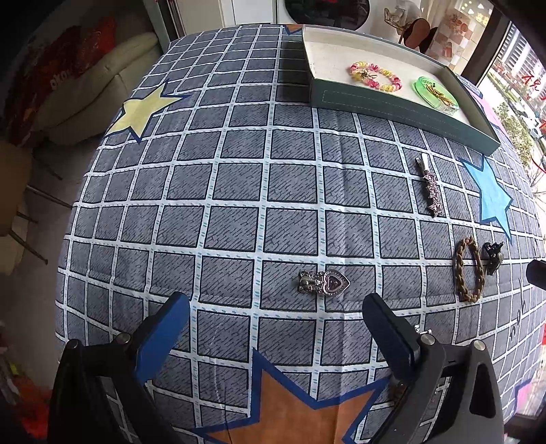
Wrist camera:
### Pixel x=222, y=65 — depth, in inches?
8.7

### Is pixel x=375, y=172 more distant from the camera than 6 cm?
yes

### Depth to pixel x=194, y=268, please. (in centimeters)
14.1

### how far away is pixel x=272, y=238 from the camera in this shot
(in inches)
5.8

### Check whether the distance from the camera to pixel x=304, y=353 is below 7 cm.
no

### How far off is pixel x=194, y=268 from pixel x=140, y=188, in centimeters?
9.8

